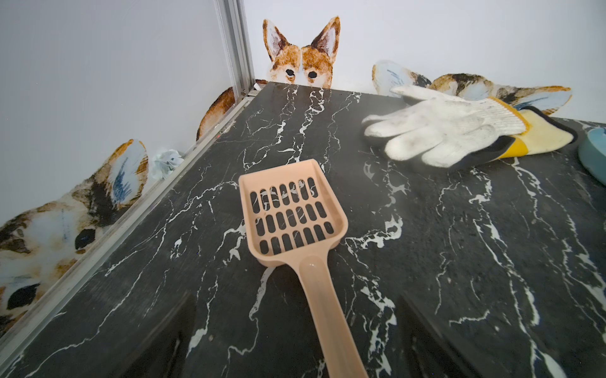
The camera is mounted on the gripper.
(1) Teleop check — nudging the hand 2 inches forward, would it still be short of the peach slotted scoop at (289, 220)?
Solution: Yes.
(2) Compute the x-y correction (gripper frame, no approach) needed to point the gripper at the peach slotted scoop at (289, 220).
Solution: 0.4 inches left / 1.4 inches down.
